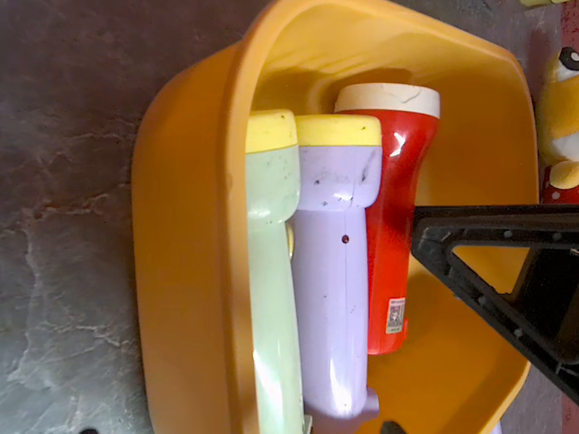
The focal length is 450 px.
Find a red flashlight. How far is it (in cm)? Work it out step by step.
Position in the image: (407, 106)
Endpoints: (387, 83), (387, 353)
Apparent span = 353 - 83 = 270 px
Physical span ≈ 11.2 cm
Distance = focal length * physical span / apparent span = 450 * 11.2 / 270 = 18.7 cm
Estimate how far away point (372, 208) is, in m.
0.193
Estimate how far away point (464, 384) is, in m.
0.223
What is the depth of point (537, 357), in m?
0.168
